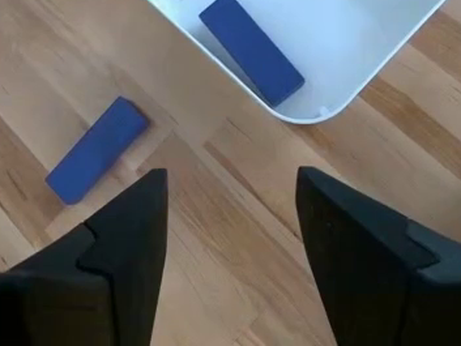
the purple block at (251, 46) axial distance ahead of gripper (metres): 0.16
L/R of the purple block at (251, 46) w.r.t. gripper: right
